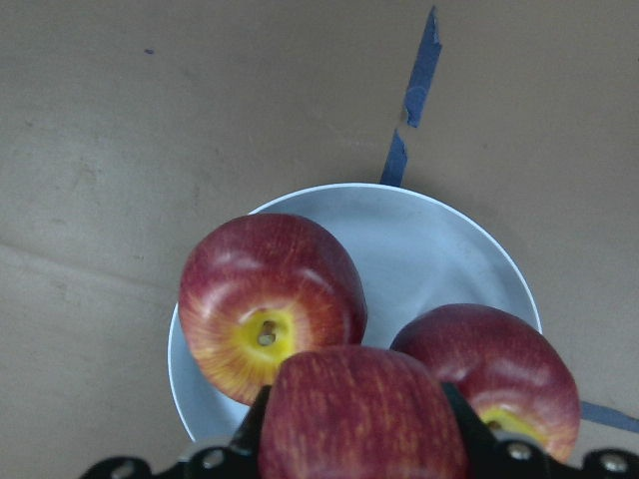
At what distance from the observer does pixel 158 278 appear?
24.5cm

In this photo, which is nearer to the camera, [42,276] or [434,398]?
[434,398]

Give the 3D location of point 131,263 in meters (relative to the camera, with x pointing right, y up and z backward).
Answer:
(-0.100, -0.012, -0.244)

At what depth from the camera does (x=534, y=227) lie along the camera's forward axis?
23.0 cm

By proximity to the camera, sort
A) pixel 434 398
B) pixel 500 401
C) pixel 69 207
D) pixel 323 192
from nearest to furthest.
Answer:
1. pixel 434 398
2. pixel 500 401
3. pixel 323 192
4. pixel 69 207

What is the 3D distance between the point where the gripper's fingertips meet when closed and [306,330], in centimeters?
3.2

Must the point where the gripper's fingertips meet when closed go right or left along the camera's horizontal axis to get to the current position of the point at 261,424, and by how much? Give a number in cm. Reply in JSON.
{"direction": "left", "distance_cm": 2.9}

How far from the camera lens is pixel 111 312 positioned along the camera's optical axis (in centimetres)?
25.0

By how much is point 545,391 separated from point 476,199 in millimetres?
95

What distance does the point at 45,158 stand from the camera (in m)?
0.23

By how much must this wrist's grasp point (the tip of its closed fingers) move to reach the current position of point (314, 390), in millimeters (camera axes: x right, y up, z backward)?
(-14, 16, 30)

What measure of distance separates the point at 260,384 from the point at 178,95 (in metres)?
0.14

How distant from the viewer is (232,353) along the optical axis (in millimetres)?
172

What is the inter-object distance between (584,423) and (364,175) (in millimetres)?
183

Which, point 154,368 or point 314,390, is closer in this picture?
point 314,390

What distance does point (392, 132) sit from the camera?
0.22m

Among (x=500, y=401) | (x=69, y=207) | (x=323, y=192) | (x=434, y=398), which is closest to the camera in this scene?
(x=434, y=398)

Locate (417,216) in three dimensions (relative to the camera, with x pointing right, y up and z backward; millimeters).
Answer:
(45, 12, -216)

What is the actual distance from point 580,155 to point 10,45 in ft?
0.92

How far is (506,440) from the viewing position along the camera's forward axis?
0.11m

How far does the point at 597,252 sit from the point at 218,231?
0.610ft

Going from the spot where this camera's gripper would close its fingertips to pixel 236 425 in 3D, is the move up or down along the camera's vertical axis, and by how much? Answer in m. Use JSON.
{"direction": "down", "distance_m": 0.042}

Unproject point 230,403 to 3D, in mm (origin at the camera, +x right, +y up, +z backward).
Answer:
(-48, -87, -247)

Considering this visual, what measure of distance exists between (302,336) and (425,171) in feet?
0.35

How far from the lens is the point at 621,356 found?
9.56 inches

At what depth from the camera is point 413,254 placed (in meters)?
0.23
